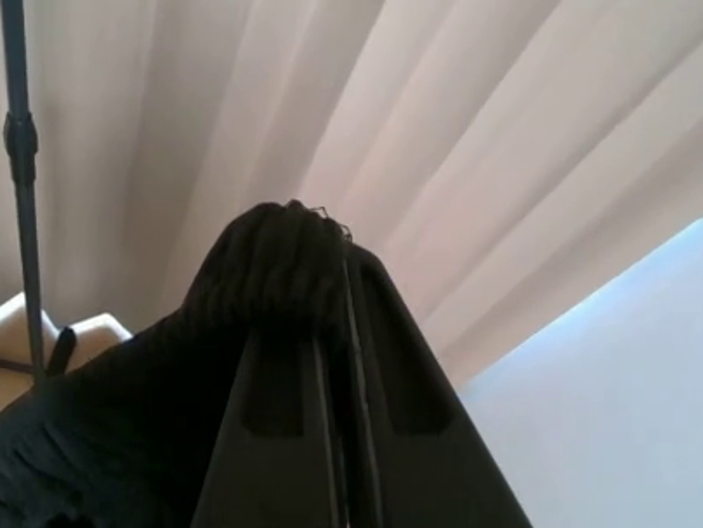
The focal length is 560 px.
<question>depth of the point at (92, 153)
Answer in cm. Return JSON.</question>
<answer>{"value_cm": 87.9}</answer>
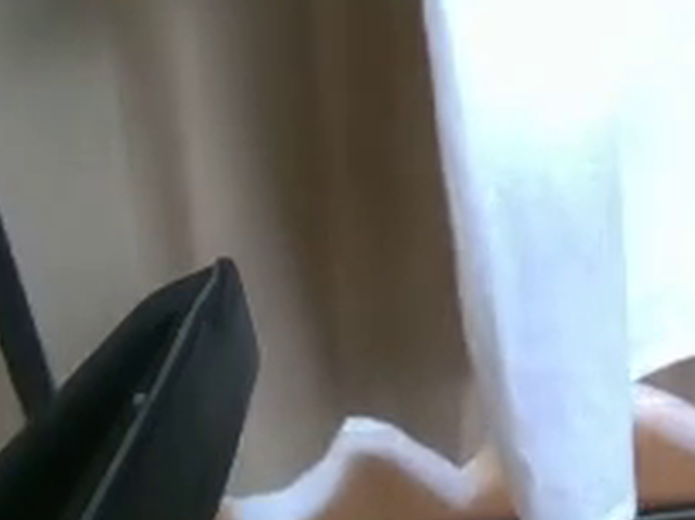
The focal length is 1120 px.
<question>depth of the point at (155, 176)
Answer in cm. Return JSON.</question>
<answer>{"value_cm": 86.3}</answer>
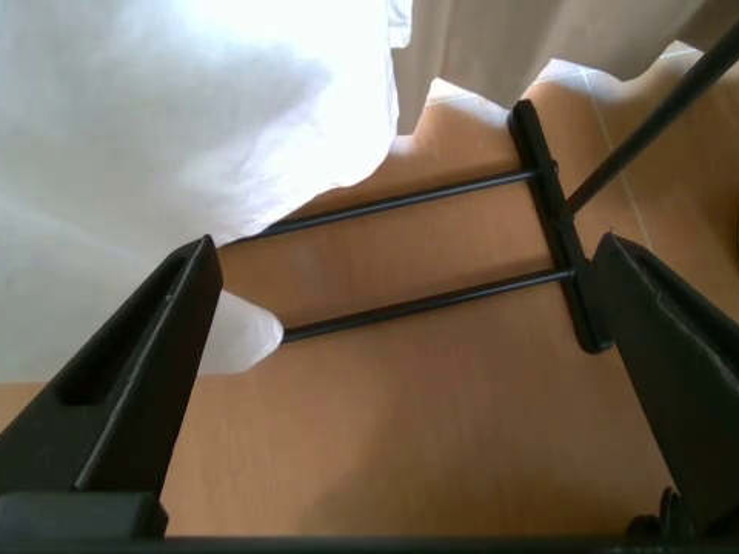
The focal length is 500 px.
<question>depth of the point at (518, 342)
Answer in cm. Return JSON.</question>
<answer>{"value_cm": 72.8}</answer>
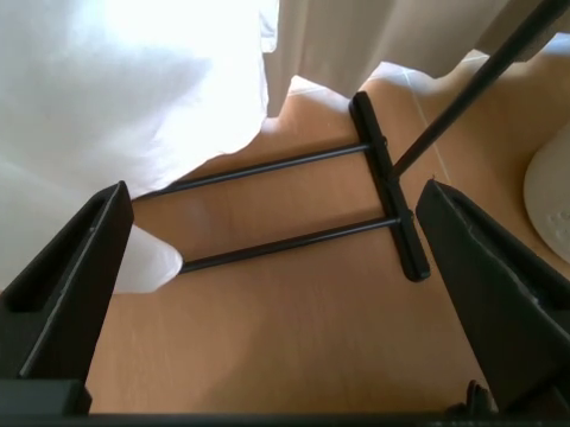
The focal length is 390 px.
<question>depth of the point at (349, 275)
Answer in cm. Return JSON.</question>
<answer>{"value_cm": 75.5}</answer>
